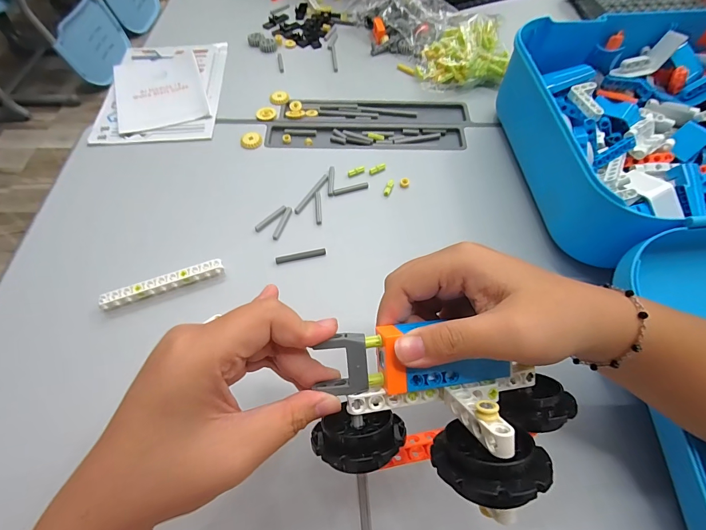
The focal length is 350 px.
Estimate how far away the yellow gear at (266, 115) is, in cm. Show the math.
Edges: (255, 114), (277, 114)
Physical size ≈ 2.8 cm
Size in the image = 277 - 255 = 22 px
Depth = focal length * physical size / size in the image = 350 * 2.8 / 22 = 44.5 cm
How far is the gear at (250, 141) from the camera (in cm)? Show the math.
Edges: (240, 140), (262, 140)
Physical size ≈ 2.7 cm
Size in the image = 262 - 240 = 22 px
Depth = focal length * physical size / size in the image = 350 * 2.7 / 22 = 43.0 cm
